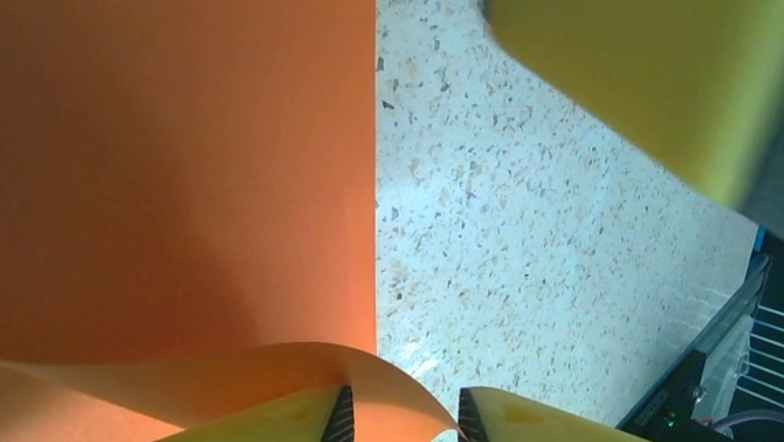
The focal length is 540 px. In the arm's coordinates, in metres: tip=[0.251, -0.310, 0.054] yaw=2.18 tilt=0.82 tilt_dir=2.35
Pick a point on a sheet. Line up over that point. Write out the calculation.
Sheet: pixel (166, 120)
Spot straight below the gripper: (304, 343)
Error right in the picture ≈ -0.016 m
Error up in the picture ≈ 0.048 m
Picture right, in the arm's axes = (cos(yaw), sin(yaw)) = (cos(2.18), sin(2.18)) = (-0.572, 0.820)
Picture up, in the arm's axes = (-sin(yaw), cos(yaw)) = (-0.820, -0.572)
Move = error right × picture right + error up × picture up = -0.016 × (-0.572, 0.820) + 0.048 × (-0.820, -0.572) = (-0.030, -0.041) m
New position = tip + move = (0.251, -0.310) + (-0.030, -0.041) = (0.221, -0.351) m
Distance to move = √((-0.030)² + (-0.041)²) = 0.051 m
Lined up already (within 0.02 m)? 0.051 ≥ 0.02, so no
